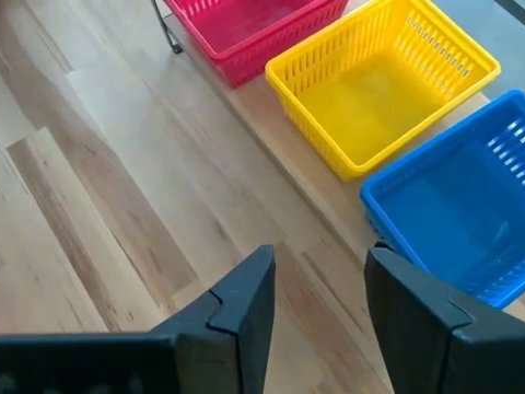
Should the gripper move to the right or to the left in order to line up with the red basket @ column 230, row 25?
left
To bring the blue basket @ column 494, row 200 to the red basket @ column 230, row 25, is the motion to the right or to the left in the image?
left
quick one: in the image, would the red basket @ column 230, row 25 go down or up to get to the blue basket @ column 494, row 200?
down
